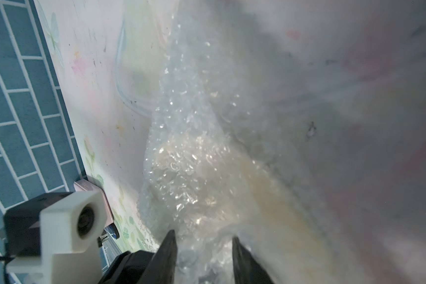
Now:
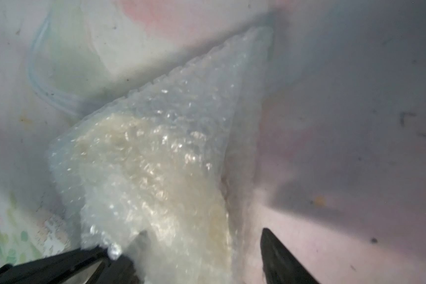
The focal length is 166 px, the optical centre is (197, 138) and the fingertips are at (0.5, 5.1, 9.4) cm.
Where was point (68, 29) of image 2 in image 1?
[139, 31]
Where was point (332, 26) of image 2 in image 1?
out of view
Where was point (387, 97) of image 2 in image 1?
out of view
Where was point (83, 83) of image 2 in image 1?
[157, 86]
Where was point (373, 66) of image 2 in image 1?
out of view
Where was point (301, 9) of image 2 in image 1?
out of view
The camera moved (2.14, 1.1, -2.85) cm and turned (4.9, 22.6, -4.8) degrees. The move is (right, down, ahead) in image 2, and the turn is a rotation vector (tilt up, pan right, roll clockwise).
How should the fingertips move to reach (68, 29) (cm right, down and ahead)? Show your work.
Match in image 1: (139, 31)
Lens distortion: small
With the camera's turn undone = (139, 31) rotated by (-4.9, -22.6, 4.8) degrees = (67, 20)
Shift in y = 20 − 29 = -9 px, too small to triangulate
Depth ≈ 14.7 cm
Right of the camera ≈ -11.5 cm
Down from the camera ≈ -9.0 cm
Offset = (right, down, depth) − fingertips = (-11.5, -9.0, 14.7) − (0.5, 5.1, 9.4) = (-12.0, -14.1, 5.3) cm
Is that point where the fingertips would close? no
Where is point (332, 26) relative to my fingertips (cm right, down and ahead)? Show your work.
Match in image 1: out of view, so can't triangulate
Depth ≈ 8.3 cm
Right of the camera ≈ 6.8 cm
Down from the camera ≈ -5.3 cm
Offset = (right, down, depth) − fingertips = (6.8, -5.3, 8.3) − (0.5, 5.1, 9.4) = (6.3, -10.4, -1.1) cm
Is that point where the fingertips would close? no
